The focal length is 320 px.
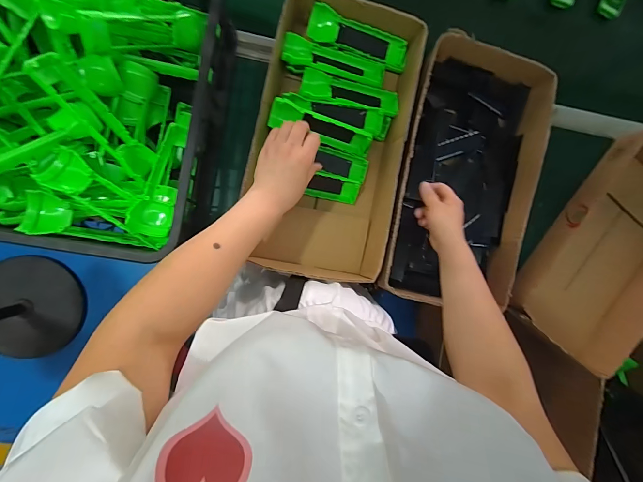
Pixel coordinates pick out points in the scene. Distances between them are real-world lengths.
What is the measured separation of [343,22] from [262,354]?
533 mm

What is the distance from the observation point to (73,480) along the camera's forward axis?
16.3cm

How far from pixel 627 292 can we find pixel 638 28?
0.60 metres

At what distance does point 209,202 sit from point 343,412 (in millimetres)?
408

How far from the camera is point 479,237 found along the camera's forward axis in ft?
1.88

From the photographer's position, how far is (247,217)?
371mm

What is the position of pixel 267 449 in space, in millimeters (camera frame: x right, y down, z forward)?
(-31, 120, 183)

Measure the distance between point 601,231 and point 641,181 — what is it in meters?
0.18

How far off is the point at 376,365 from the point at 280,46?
47.9 centimetres

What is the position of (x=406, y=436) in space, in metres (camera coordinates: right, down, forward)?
(0.056, 0.128, 0.210)

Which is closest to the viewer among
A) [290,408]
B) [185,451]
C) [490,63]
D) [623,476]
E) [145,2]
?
[185,451]

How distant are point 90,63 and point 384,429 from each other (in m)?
0.52

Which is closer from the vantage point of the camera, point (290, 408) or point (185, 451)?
point (185, 451)

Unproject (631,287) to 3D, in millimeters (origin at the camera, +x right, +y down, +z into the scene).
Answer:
(606, 92, 626)

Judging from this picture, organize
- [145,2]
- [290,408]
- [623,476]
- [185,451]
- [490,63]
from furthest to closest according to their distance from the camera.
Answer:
[623,476] > [490,63] > [145,2] > [290,408] > [185,451]

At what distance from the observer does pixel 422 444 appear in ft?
0.69

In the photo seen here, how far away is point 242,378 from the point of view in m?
0.21

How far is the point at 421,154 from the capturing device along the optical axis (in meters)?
0.57

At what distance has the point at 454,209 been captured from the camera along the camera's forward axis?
0.49 m

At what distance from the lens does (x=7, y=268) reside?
1170 mm

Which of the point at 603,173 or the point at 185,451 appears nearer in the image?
the point at 185,451

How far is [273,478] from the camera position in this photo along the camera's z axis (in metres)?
0.17

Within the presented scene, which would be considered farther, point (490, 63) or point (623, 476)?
point (623, 476)
